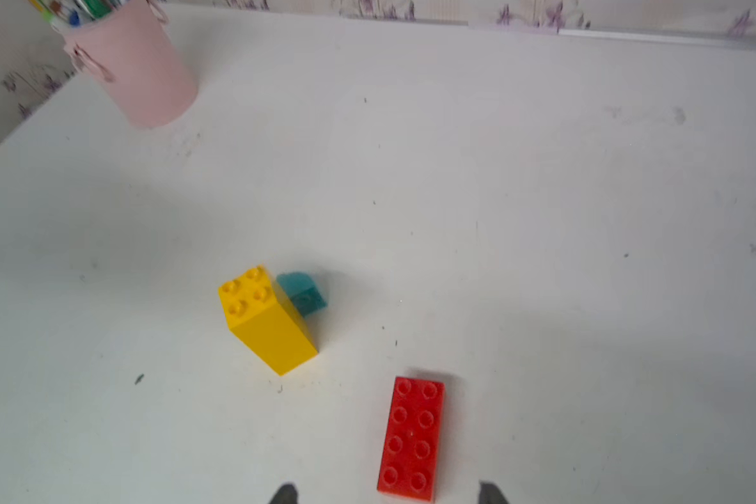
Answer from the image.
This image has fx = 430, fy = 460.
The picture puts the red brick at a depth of 26.3 centimeters.
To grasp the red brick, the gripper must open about 3.3 centimeters.
